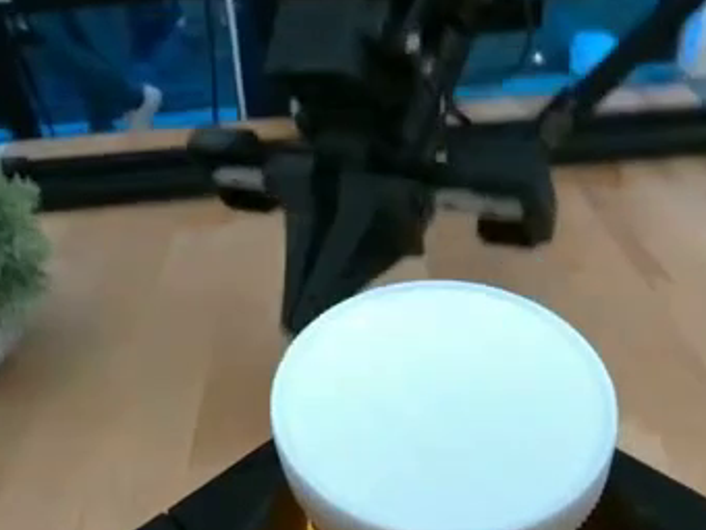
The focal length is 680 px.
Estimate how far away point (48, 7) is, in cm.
86.0
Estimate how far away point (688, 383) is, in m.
0.363
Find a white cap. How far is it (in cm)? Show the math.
Position in the image: (445, 410)
Edge pixels: (275, 427), (615, 427)
Span in the image = 615 − 275 = 340 px
True span ≈ 4.0 cm
Depth = focal length × true span ÷ span in the image = 680 × 4.0 ÷ 340 = 8.0 cm
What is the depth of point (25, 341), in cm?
42.7
